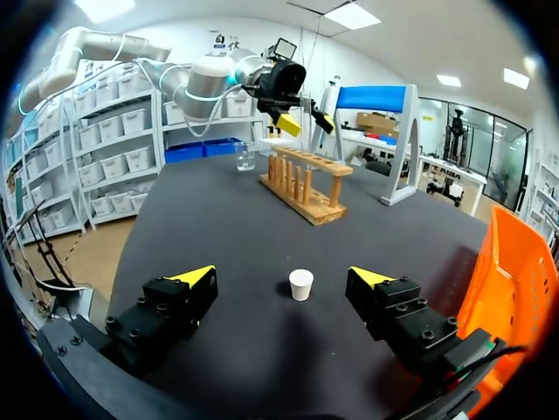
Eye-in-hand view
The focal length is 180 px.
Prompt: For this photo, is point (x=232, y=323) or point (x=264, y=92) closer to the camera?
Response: Point (x=232, y=323)

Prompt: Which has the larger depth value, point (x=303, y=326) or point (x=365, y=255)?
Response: Point (x=365, y=255)

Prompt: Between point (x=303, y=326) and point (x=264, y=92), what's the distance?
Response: 15 inches

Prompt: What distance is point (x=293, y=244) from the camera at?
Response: 9 inches

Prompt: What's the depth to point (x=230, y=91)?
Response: 14 inches

